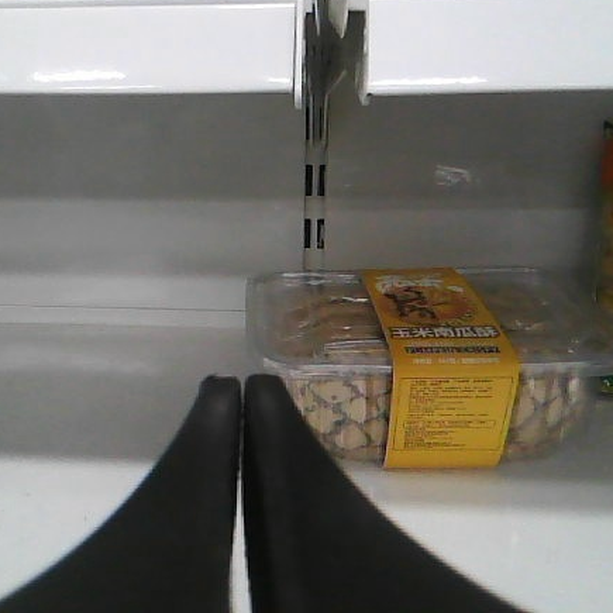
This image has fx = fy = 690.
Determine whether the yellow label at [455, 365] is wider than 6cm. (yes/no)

Yes

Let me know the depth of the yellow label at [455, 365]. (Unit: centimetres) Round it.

42

